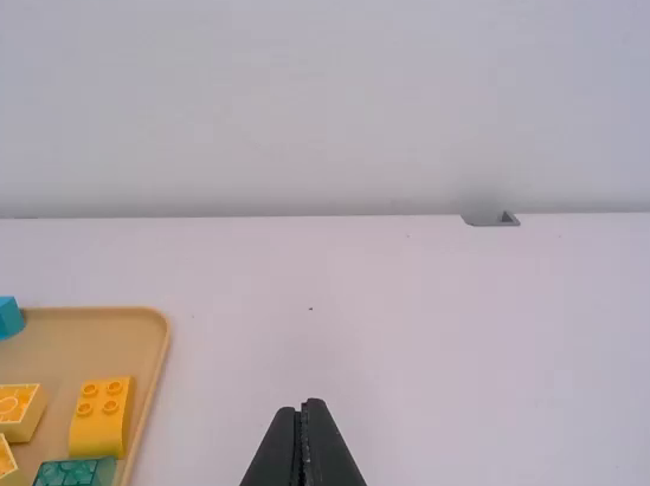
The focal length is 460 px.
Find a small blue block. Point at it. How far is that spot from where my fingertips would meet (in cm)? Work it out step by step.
Where the fingertips would meet: at (301, 428), depth ≈ 9.5 cm
Small blue block: at (60, 475), depth ≈ 24.6 cm
Forward = object depth − fingertip depth = 24.6 − 9.5 = 15.1 cm
Right of the fingertips ≈ -12.9 cm
Down from the fingertips ≈ 8.1 cm
Distance = √(forward² + right² + down²) = √(15.1² + (-12.9)² + 8.1²) = 21.4 cm
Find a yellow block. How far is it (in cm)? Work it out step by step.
Location: (101, 422)
Edge pixels: (73, 414), (129, 419)
Span in pixels = √((129 − 73)² + (419 − 414)²) = 56 px
Actual span ≈ 3.4 cm
Distance = focal length × actual span ÷ span in pixels = 460 × 3.4 ÷ 56 = 27.9 cm
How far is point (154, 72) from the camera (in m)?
0.500
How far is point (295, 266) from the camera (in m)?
0.472
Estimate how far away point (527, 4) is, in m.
0.477
